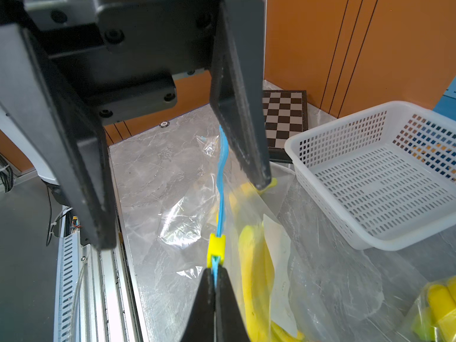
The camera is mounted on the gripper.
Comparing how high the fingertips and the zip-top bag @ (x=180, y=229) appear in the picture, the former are lower.
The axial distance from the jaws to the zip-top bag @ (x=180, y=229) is 0.293 meters.
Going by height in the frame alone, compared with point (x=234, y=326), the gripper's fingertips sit higher.
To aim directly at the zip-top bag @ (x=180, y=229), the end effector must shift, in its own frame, down.
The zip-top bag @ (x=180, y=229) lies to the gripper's left.
